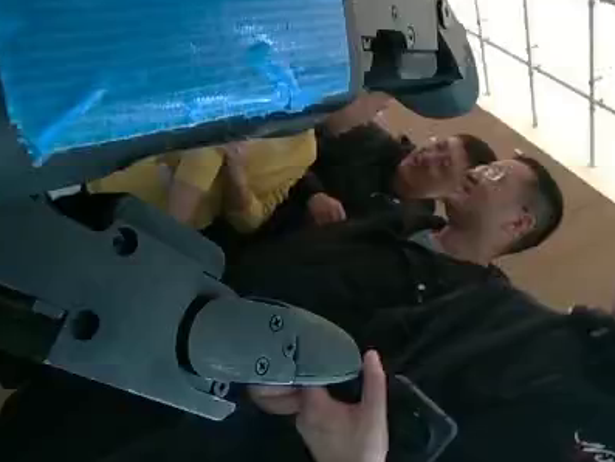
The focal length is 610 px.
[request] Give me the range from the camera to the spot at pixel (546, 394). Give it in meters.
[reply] About 0.635 m.
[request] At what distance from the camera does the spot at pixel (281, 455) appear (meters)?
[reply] 0.638 m.
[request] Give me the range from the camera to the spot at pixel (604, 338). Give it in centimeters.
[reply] It's about 66.7 cm away.
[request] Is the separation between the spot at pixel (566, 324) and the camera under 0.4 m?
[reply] nope
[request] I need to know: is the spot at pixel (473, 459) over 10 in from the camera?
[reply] yep
